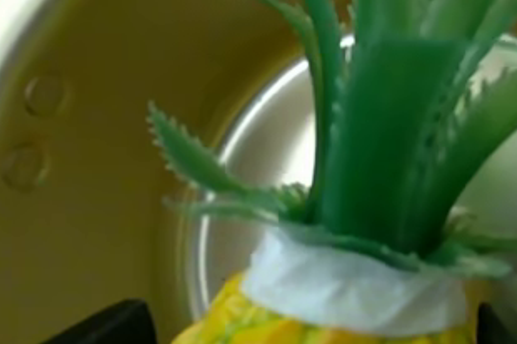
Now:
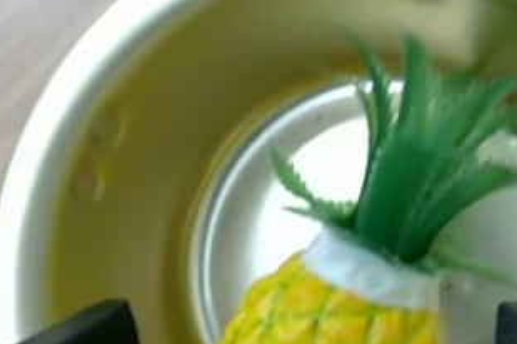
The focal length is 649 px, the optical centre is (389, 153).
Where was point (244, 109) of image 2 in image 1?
[236, 67]
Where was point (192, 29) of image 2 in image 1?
out of view
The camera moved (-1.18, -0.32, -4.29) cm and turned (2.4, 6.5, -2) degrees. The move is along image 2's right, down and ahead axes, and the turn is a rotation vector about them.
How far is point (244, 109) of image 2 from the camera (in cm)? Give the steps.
In image 1: (236, 67)
Lens distortion: small
With the camera's turn undone = (236, 67) rotated by (-2.4, -6.5, 2) degrees = (160, 85)
Disparity in x = 160 - 244 = -84 px
Pixels from centre = 160 - 389 = -229 px
Depth = (focal length * move right - pixels from centre * move ahead) / disparity = (649 * (-1.18) - (-229) * (-4.29)) / (-84) = (-765.82 - 982.41) / (-84) = -1748.23 / (-84) = 20.8 cm
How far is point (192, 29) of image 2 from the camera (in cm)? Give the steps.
In image 1: out of view, so can't triangulate
Depth ~ 16.5 cm
